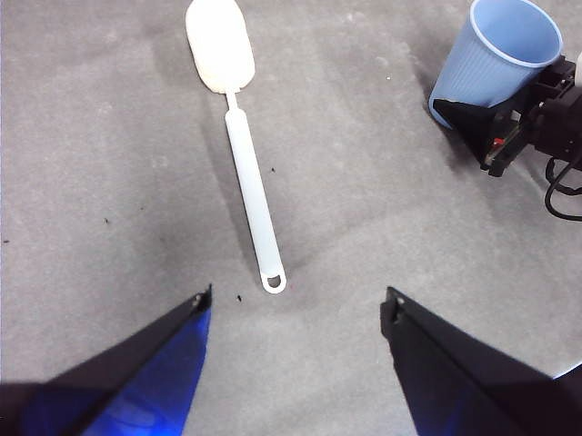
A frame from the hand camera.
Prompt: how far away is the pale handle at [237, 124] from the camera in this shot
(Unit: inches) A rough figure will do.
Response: 14

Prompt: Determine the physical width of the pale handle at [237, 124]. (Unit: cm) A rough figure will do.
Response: 2

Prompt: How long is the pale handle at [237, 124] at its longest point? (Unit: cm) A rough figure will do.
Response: 17

